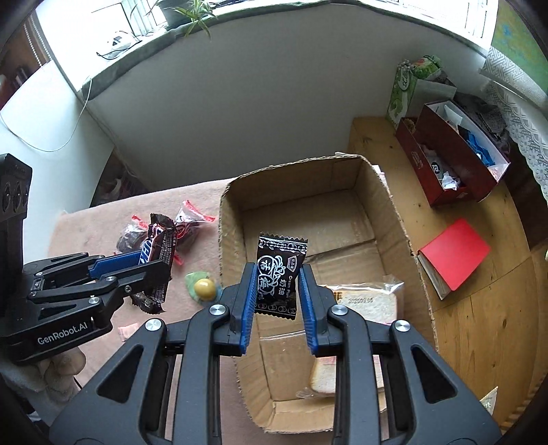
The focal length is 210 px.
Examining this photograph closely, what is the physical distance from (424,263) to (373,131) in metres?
0.482

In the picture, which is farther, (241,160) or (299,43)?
(241,160)

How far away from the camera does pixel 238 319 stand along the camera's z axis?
7.6 cm

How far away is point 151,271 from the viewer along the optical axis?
0.130 m

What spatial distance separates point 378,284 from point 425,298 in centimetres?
4.9

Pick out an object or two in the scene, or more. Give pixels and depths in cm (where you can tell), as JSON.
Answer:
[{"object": "green-wrapped round candy", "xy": [203, 287], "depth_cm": 22.6}, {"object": "black candy packet", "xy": [279, 274], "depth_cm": 11.8}, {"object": "dark red box", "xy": [451, 154], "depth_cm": 42.5}, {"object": "red booklet", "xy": [455, 253]}, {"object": "open cardboard box", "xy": [308, 219], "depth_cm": 25.8}, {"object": "green carton", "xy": [407, 85], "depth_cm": 47.7}]

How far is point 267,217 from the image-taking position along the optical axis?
268 millimetres

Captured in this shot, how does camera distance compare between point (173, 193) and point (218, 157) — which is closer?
point (173, 193)

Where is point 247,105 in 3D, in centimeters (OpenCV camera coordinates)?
(-9.2, -37.1, 63.8)

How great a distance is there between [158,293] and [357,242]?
0.696ft

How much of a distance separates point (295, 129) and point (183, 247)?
0.647m

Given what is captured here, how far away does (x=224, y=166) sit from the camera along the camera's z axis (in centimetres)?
90.1

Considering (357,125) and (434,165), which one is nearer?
(434,165)

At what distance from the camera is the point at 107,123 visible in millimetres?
566

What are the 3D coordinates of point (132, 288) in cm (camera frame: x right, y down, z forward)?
(-9.5, 4.8, 11.0)

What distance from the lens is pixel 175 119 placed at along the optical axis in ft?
2.091

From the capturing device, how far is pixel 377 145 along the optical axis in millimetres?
626

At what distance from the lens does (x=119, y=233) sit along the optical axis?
301mm
